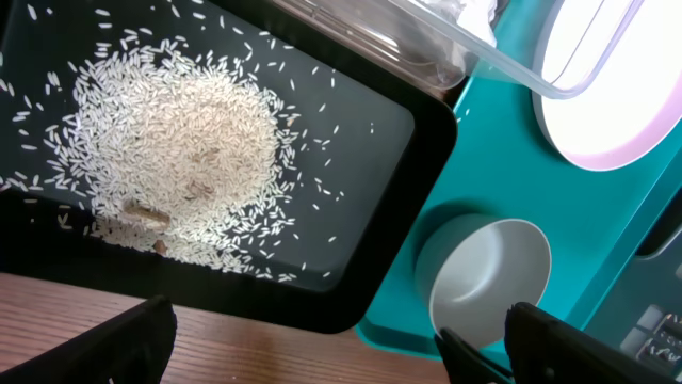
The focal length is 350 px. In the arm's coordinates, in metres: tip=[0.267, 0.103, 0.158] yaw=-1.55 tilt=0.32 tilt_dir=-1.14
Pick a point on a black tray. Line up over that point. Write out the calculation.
Black tray: at (387, 163)
Spot straight below the gripper: (272, 167)
Error right in the image ≈ 0.089 m
Error up in the image ≈ -0.003 m
Image right, in the arm's axes = (cos(yaw), sin(yaw)) = (cos(-1.55), sin(-1.55)) = (0.021, -1.000)
Image up, in the arm's axes = (-sin(yaw), cos(yaw)) = (1.000, 0.021)
Move = error right × image right + error up × image up = 0.089 × (0.021, -1.000) + (-0.003) × (1.000, 0.021) = (-0.001, -0.089) m
New position = tip + move = (0.267, 0.103) + (-0.001, -0.089) = (0.266, 0.014) m
Distance to move = √((-0.001)² + (-0.089)²) = 0.089 m
Already lined up (within 0.02 m)? 0.089 ≥ 0.02, so no
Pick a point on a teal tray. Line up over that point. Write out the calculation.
Teal tray: at (507, 179)
Spot straight below the gripper: (272, 167)
Error right in the image ≈ 0.210 m
Error up in the image ≈ -0.025 m
Image right, in the arm's axes = (cos(yaw), sin(yaw)) = (cos(-1.55), sin(-1.55)) = (0.021, -1.000)
Image up, in the arm's axes = (-sin(yaw), cos(yaw)) = (1.000, 0.021)
Move = error right × image right + error up × image up = 0.210 × (0.021, -1.000) + (-0.025) × (1.000, 0.021) = (-0.021, -0.211) m
New position = tip + move = (0.267, 0.103) + (-0.021, -0.211) = (0.246, -0.108) m
Distance to move = √((-0.021)² + (-0.211)²) = 0.212 m
Already lined up (within 0.02 m)? 0.212 ≥ 0.02, so no
